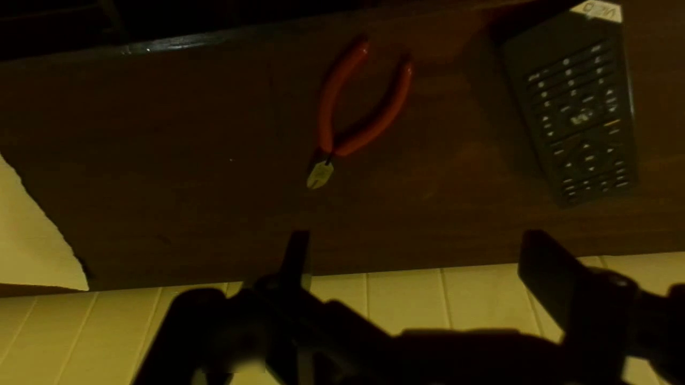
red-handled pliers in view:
1
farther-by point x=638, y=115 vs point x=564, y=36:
0.072 m
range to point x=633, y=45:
0.226 m
